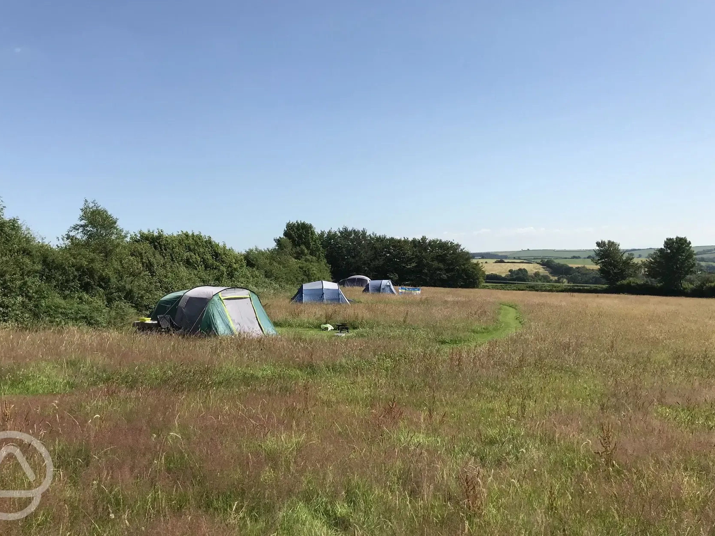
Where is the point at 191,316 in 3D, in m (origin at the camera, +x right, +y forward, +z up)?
(-5.40, 14.23, -1.59)

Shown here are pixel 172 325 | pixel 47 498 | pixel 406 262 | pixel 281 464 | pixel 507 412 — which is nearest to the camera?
pixel 47 498

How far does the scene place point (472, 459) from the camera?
4.82 metres

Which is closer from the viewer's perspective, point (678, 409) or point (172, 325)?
point (678, 409)

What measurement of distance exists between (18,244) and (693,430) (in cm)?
1958

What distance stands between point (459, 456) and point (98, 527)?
3.61 metres

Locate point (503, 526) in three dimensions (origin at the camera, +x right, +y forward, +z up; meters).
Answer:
(1.19, 3.65, -2.11)

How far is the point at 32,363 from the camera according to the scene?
326 inches

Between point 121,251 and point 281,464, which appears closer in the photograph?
point 281,464

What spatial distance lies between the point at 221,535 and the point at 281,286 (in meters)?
36.1

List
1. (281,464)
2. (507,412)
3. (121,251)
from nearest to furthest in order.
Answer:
(281,464) < (507,412) < (121,251)

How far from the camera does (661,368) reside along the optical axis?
10562mm

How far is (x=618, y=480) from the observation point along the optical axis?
15.0ft

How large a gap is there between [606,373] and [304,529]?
28.7 ft

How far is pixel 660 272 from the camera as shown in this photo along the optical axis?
64.8 meters

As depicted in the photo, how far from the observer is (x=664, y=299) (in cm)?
4335

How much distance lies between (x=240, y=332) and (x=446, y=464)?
9917mm

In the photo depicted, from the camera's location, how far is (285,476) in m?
4.26

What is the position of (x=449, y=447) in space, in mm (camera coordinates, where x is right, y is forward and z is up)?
(1099, 5362, -2163)

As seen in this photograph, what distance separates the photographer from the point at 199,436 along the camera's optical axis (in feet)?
16.8

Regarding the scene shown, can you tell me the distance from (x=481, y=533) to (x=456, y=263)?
70.1m

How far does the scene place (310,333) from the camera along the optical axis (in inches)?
664

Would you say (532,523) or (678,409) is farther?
(678,409)
